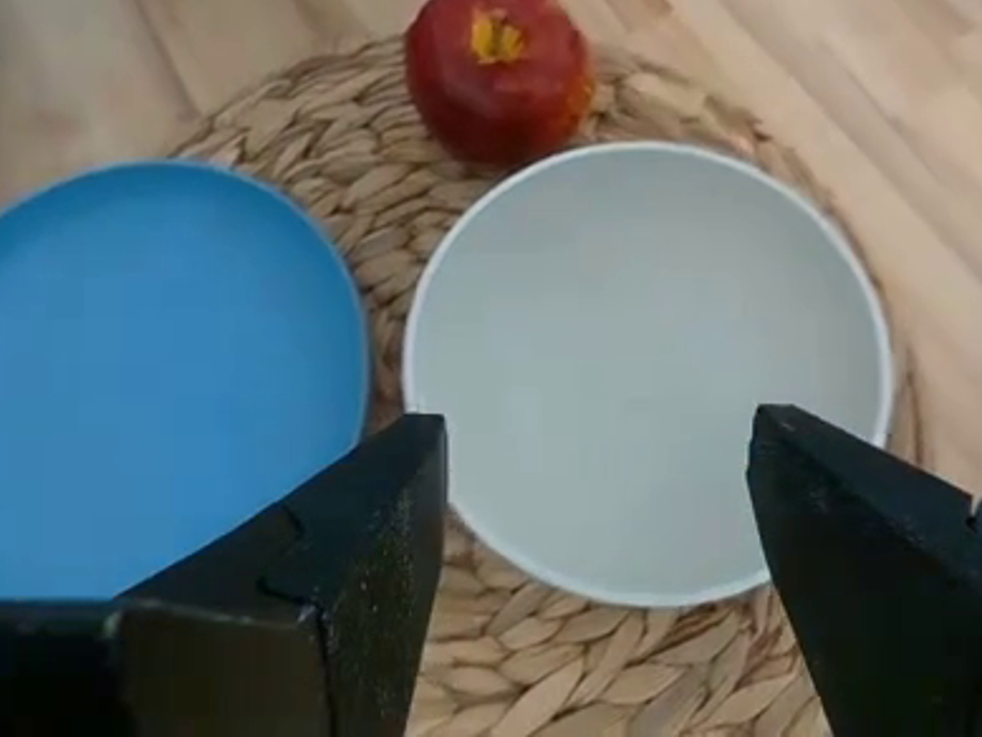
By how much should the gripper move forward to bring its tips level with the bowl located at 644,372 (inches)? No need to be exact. Approximately 7in.
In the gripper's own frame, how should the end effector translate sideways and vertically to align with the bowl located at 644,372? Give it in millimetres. Go 33mm right and 82mm down.
